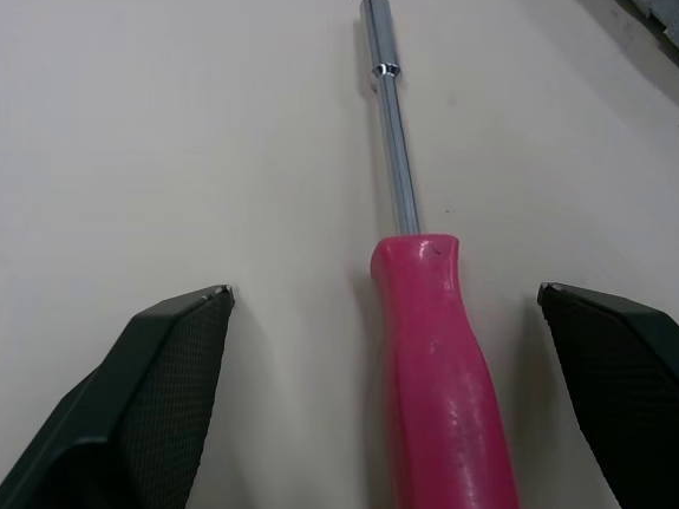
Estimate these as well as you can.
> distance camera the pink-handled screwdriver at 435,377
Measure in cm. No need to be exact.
8 cm
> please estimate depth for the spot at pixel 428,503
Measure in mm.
71 mm
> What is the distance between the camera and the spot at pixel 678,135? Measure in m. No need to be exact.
0.13 m
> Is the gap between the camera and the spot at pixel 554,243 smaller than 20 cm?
yes
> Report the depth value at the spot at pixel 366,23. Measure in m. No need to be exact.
0.13 m
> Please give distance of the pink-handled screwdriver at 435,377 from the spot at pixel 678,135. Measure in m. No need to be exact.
0.11 m
